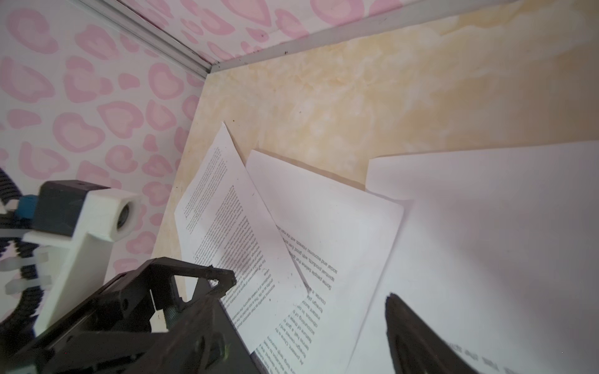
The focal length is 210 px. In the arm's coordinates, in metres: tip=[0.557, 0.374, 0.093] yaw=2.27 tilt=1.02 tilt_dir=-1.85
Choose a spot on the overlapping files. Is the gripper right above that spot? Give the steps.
Overlapping files: at (323, 210)
Spot straight below the gripper: (366, 290)
Gap right in the picture ≈ -0.032 m
Gap up in the picture ≈ 0.058 m
Picture right, in the arm's axes = (cos(yaw), sin(yaw)) = (cos(2.27), sin(2.27)) = (-0.644, 0.765)
Picture up, in the arm's axes = (-sin(yaw), cos(yaw)) = (-0.765, -0.644)
Move = gap right * picture right + gap up * picture up = -0.032 * (-0.644, 0.765) + 0.058 * (-0.765, -0.644) = (-0.024, -0.062) m
Goal = tip + move = (0.557, 0.374) + (-0.024, -0.062) = (0.533, 0.312) m
Distance to move = sqrt((-0.024)^2 + (-0.062)^2) = 0.066 m
Lined up (within 0.02 m)? 0.066 >= 0.02, so no
